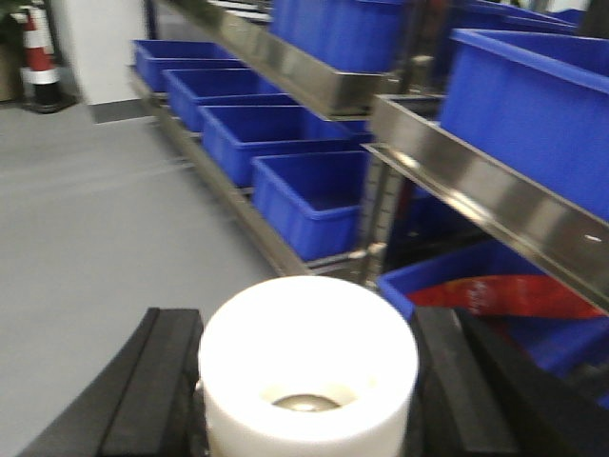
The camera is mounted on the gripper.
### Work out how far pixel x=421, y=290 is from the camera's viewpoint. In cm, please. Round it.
117 cm.

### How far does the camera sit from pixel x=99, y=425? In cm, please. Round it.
8 cm.

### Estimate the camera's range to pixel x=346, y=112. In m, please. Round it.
1.01 m.

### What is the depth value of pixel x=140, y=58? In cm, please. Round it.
222 cm.

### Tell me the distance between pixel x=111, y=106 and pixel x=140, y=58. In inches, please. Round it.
22 in.

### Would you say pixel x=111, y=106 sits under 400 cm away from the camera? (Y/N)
Y.

